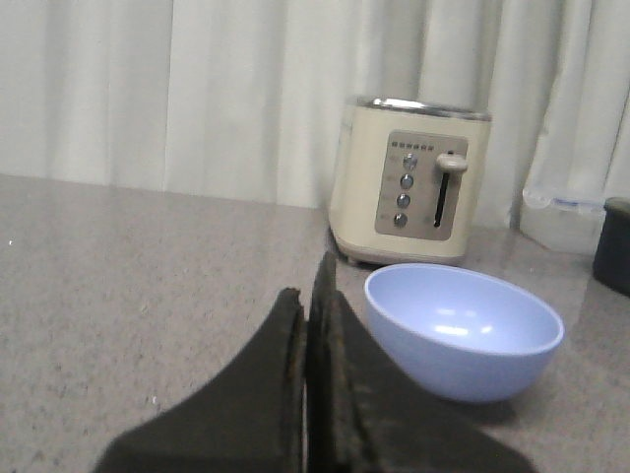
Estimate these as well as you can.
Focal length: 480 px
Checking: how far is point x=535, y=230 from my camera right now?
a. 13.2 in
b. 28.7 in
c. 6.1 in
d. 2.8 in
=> b
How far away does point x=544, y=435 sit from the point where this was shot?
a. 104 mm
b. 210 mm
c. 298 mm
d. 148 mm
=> c
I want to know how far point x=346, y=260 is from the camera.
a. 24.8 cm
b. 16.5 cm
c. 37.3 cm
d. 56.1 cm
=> d
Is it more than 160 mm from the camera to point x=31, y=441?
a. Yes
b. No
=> a
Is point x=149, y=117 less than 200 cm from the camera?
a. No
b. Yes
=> b
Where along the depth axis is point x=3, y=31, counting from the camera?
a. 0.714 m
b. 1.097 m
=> a
